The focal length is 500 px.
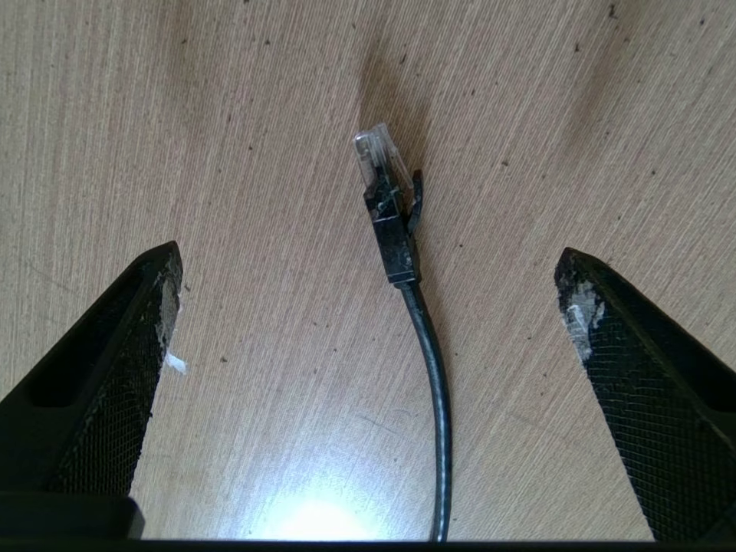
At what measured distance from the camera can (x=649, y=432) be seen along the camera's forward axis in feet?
0.27

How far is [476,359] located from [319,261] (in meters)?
0.06

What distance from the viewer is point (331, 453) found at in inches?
6.69

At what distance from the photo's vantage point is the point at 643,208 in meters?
0.14

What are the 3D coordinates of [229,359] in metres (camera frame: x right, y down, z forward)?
(-0.045, 0.027, 0.156)

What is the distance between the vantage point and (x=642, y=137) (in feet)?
0.44

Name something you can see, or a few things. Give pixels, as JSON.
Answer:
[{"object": "black ethernet cable", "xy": [438, 398]}]

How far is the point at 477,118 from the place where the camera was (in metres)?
0.13

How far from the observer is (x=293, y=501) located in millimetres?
178

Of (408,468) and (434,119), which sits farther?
(408,468)

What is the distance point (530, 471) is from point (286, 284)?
0.11 m

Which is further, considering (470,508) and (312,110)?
(470,508)

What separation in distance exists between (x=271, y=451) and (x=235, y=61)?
12.4 centimetres

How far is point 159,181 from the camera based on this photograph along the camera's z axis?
136 millimetres

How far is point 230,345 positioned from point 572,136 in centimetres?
11.4

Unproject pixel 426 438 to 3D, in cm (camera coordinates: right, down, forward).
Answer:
(1.9, 5.4, 16.8)

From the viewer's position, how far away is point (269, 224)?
140 millimetres
